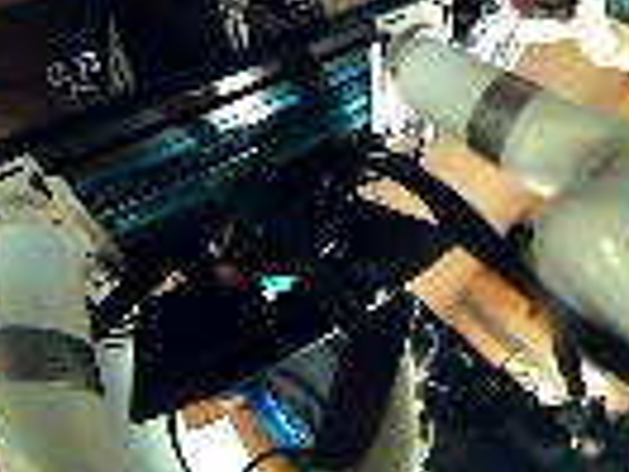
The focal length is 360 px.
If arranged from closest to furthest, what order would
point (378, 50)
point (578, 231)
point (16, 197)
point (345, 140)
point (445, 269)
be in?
point (578, 231)
point (16, 197)
point (378, 50)
point (345, 140)
point (445, 269)

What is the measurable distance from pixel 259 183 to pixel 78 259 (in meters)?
0.201

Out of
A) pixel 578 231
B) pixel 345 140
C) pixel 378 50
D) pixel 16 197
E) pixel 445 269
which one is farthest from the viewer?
pixel 445 269

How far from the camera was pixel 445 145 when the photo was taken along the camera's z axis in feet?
6.774

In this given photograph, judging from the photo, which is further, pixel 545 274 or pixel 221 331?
pixel 221 331

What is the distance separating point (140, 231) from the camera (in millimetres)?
375

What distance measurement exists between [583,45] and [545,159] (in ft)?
3.150

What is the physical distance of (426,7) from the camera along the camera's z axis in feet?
1.107

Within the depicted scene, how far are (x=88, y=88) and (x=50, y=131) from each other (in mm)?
53

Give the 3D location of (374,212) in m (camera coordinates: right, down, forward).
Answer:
(0.080, -0.030, 0.509)

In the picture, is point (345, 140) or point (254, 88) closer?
point (254, 88)

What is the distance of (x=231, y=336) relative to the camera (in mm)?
395

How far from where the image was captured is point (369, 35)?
33.5 centimetres

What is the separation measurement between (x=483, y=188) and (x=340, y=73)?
113.95 inches

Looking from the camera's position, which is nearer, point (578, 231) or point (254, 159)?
point (578, 231)

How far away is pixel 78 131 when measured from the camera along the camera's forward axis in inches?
10.41

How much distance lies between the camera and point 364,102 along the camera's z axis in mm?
404

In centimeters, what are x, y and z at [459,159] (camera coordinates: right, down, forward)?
(95.5, -43.8, 230.7)

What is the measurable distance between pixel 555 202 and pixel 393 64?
0.742 feet

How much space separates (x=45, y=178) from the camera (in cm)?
27.1

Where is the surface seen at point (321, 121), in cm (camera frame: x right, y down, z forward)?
(0.8, -12.3, 39.2)

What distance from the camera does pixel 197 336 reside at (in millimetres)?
410

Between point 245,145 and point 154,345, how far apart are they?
252mm
